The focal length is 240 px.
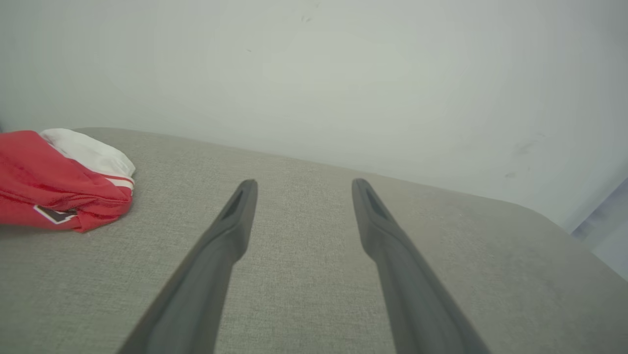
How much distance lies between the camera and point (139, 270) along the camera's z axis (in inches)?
8.27

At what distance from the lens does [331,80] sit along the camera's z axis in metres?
0.565

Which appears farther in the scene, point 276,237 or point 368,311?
point 276,237

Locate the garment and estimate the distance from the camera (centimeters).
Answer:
[59,182], 21.4 centimeters

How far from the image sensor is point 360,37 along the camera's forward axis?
1.722ft

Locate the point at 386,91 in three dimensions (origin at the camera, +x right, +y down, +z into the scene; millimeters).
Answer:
(186, -193, 588)

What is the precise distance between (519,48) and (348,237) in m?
0.655

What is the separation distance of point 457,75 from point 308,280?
609 millimetres

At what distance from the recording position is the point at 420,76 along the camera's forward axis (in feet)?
1.891

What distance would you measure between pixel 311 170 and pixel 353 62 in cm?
28.6

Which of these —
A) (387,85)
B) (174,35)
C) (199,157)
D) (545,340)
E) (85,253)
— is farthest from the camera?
(387,85)

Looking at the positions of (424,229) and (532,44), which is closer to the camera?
(424,229)

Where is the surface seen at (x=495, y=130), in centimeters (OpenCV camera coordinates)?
(52.6, -11.2, 66.3)

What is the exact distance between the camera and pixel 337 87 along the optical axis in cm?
57.5

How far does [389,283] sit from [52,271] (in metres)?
0.277

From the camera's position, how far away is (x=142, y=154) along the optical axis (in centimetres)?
36.6

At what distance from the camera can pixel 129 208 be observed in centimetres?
26.5

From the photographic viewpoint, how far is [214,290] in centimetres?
6.5
